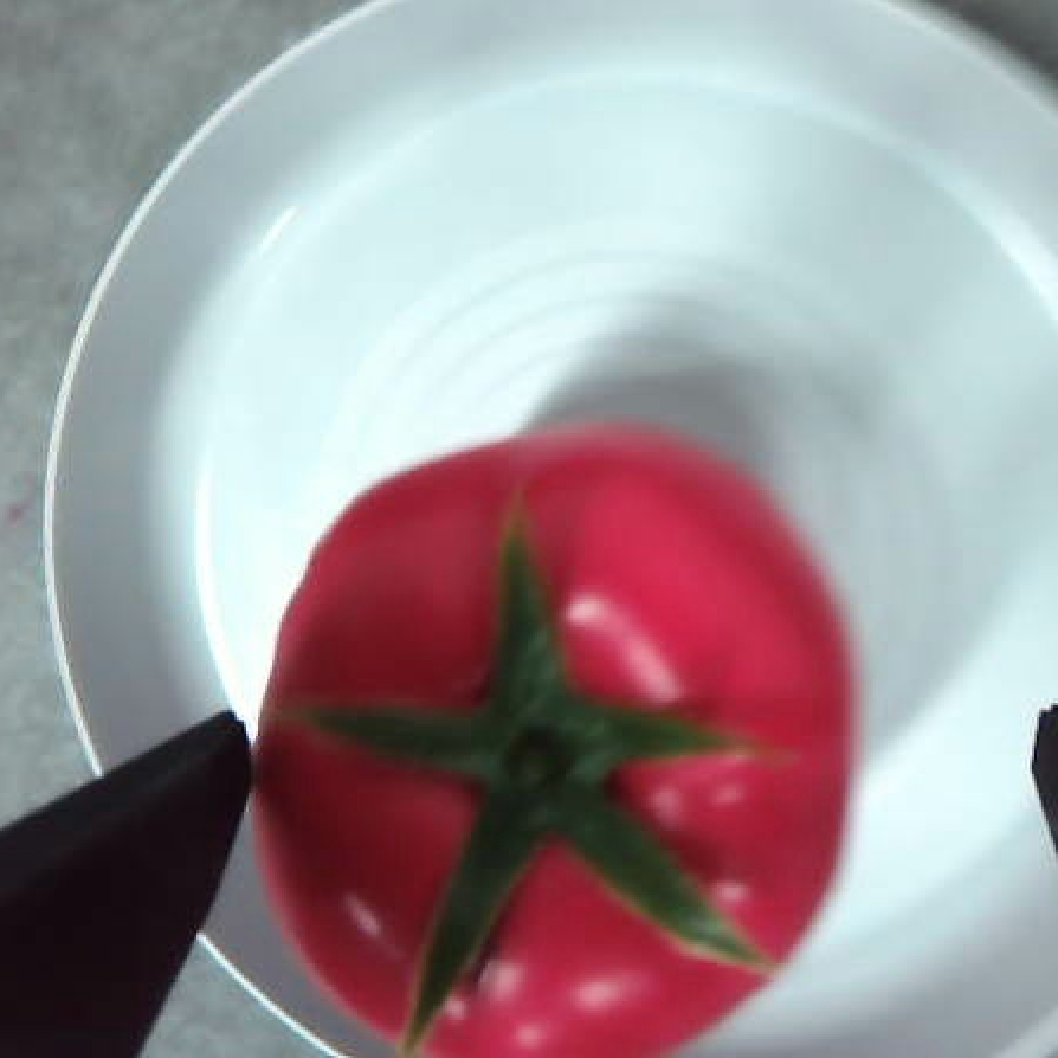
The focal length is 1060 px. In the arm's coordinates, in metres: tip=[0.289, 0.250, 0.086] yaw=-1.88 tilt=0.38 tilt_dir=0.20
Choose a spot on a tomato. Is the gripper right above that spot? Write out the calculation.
Tomato: at (552, 751)
Where the gripper would land: (649, 742)
Gap right in the picture ≈ -0.004 m
Gap up in the picture ≈ 0.006 m
Picture right, in the arm's axes = (cos(yaw), sin(yaw)) = (cos(-1.88), sin(-1.88)) = (-0.304, -0.953)
Picture up, in the arm's axes = (-sin(yaw), cos(yaw)) = (0.953, -0.304)
Move = gap right × picture right + gap up × picture up = -0.004 × (-0.304, -0.953) + 0.006 × (0.953, -0.304) = (0.007, 0.002) m
New position = tip + move = (0.289, 0.250) + (0.007, 0.002) = (0.296, 0.252) m
Distance to move = √(0.007² + 0.002²) = 0.007 m
Lined up (within 0.02 m)? 0.007 < 0.02, so yes
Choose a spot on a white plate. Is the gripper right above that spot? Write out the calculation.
White plate: at (720, 192)
Where the gripper would land: (649, 742)
Gap right in the picture ≈ 0.002 m
Gap up in the picture ≈ 0.074 m
Picture right, in the arm's axes = (cos(yaw), sin(yaw)) = (cos(-1.88), sin(-1.88)) = (-0.304, -0.953)
Picture up, in the arm's axes = (-sin(yaw), cos(yaw)) = (0.953, -0.304)
Move = gap right × picture right + gap up × picture up = 0.002 × (-0.304, -0.953) + 0.074 × (0.953, -0.304) = (0.070, -0.024) m
New position = tip + move = (0.289, 0.250) + (0.070, -0.024) = (0.359, 0.226) m
Distance to move = √(0.070² + (-0.024)²) = 0.074 m
Lined up (within 0.02 m)? 0.074 ≥ 0.02, so no
